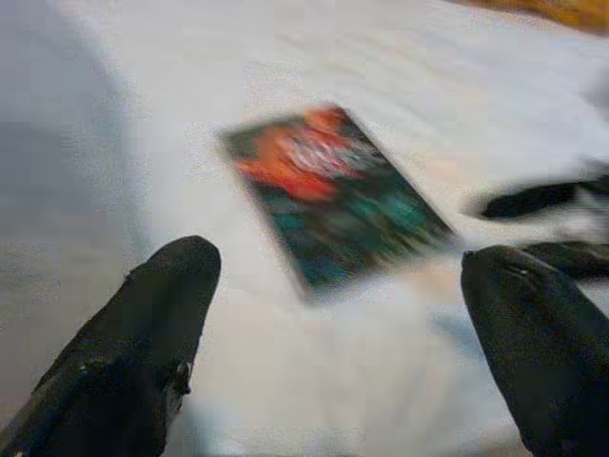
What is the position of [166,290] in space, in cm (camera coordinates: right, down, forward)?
(-2.7, 1.2, 7.4)

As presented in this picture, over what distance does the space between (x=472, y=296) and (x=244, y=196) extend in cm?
29.1

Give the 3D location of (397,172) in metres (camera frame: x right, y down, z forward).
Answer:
(0.095, -0.060, 0.413)

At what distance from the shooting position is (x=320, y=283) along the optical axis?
0.320 metres

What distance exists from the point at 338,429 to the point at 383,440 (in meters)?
0.038

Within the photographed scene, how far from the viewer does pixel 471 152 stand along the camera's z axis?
452 millimetres

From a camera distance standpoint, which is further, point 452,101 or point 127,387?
point 452,101

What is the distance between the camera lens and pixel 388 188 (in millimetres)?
395

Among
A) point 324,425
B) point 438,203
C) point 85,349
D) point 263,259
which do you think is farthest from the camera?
point 438,203

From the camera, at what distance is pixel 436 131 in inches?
18.54

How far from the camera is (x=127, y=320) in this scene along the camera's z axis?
6.6cm

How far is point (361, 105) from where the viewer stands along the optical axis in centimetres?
49.0

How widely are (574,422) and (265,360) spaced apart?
240 mm

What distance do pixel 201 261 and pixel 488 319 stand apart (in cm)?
6.8

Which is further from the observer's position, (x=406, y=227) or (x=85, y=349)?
(x=406, y=227)

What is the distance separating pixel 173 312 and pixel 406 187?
35.5 centimetres

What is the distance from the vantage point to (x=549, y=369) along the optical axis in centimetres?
6.9

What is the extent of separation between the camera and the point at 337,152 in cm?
41.8

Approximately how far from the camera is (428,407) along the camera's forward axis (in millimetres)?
306

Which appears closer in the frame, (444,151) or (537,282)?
(537,282)

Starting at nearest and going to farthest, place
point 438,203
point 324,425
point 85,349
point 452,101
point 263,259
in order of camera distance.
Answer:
point 85,349 < point 324,425 < point 263,259 < point 438,203 < point 452,101

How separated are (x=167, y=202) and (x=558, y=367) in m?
0.333

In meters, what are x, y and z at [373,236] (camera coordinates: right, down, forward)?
(0.060, 0.006, 0.354)
